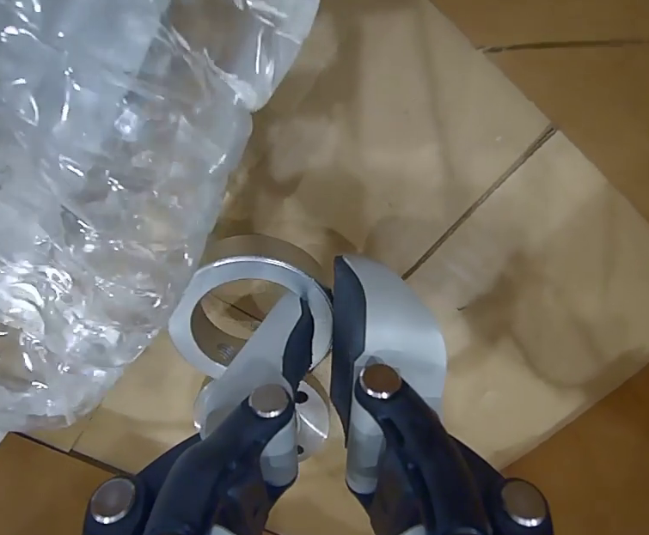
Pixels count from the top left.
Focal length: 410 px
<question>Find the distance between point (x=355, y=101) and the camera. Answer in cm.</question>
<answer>Roughly 12.1 cm.</answer>
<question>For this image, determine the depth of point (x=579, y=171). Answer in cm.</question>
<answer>Close to 13.0 cm.</answer>
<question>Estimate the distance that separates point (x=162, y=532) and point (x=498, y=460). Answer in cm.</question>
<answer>17.9 cm</answer>
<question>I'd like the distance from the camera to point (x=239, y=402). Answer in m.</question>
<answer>Around 0.087 m.</answer>
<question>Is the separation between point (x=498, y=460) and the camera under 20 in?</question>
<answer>yes</answer>
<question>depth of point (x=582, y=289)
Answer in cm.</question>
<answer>Looks like 15.1 cm.</answer>
